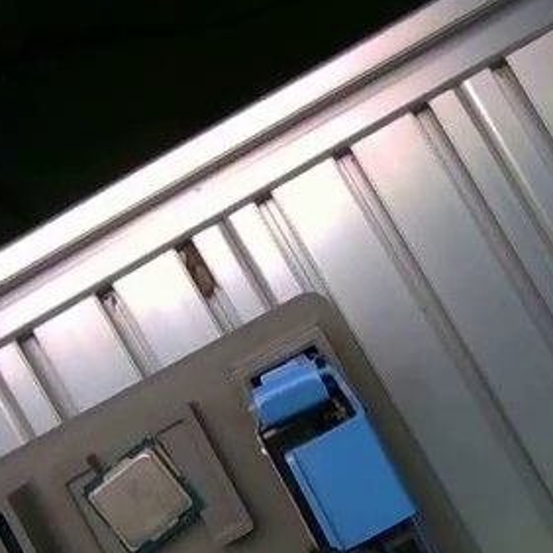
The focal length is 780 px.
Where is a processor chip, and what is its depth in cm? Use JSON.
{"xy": [140, 495], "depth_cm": 31.4}
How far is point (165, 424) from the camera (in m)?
0.316
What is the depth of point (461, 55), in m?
0.341
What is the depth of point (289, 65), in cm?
115.5
